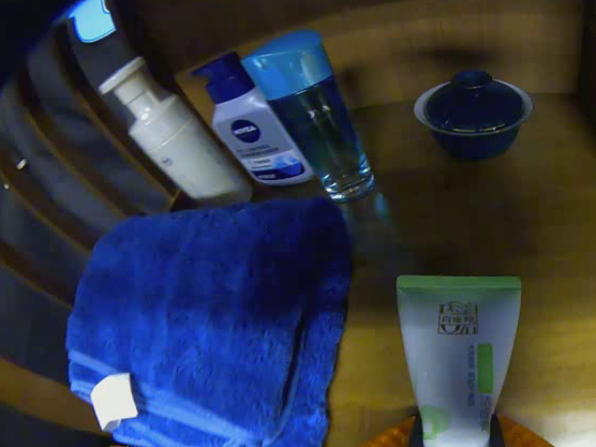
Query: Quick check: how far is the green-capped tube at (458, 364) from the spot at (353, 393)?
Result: ~3.5 in
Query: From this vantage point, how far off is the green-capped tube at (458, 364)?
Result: ~3.8 in
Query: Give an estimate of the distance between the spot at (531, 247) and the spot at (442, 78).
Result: ~7.9 in
